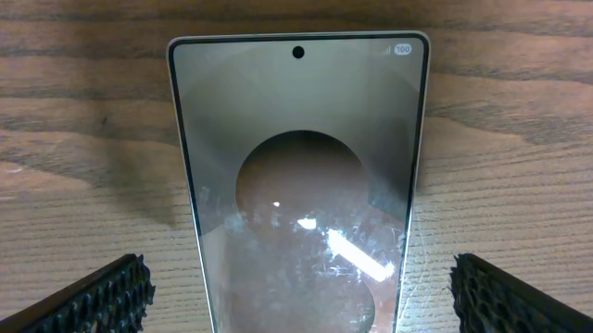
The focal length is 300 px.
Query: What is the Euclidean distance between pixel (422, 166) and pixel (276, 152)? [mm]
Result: 55 mm.
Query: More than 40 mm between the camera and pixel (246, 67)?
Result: Yes.
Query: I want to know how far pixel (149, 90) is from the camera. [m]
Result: 0.098 m.
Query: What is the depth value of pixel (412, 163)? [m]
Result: 0.100 m.
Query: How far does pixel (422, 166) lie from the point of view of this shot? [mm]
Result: 111 mm.
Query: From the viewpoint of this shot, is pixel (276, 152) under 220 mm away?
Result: Yes.
